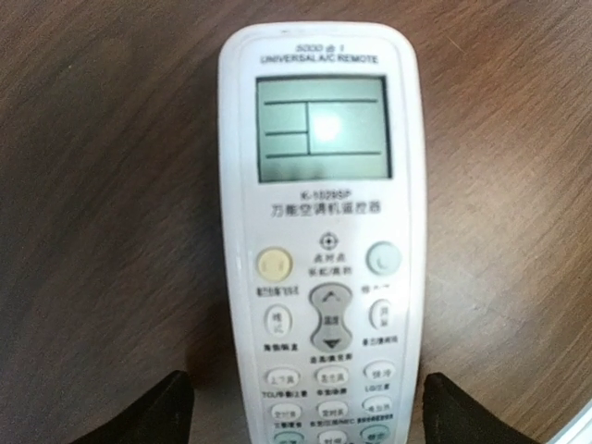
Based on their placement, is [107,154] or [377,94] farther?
[107,154]

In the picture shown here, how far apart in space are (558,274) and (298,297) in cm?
10.5

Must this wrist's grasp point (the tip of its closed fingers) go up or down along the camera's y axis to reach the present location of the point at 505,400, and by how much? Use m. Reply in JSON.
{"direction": "down", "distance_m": 0.020}

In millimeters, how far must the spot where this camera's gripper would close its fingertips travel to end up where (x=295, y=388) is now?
22

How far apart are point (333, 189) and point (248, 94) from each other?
29 millimetres

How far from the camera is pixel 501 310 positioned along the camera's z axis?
3.77 inches

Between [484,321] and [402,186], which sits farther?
[484,321]

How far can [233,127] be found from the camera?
0.222 feet

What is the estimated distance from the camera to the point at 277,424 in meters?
0.077

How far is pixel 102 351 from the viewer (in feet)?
0.317

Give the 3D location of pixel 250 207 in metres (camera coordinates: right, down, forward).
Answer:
(-0.012, -0.005, 0.069)

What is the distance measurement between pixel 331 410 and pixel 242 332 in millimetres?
33

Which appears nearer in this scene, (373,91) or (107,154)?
(373,91)

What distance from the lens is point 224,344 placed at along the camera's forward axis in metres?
0.096

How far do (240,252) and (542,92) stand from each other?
120mm

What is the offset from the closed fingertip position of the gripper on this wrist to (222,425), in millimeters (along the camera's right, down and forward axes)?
(-32, 21, 8)

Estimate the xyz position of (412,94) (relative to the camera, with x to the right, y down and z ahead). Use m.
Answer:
(0.026, -0.033, 0.067)

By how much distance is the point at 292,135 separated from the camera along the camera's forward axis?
6.8cm

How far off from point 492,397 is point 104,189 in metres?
0.168

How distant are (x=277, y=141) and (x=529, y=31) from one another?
11.2cm

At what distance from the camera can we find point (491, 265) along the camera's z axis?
0.094 m

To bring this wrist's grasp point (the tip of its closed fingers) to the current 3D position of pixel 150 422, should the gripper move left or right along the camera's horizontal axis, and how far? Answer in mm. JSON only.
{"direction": "left", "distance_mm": 42}

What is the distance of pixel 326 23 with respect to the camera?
0.064m

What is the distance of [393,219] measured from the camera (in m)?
0.070

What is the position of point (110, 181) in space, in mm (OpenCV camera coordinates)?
(-64, -16, 89)
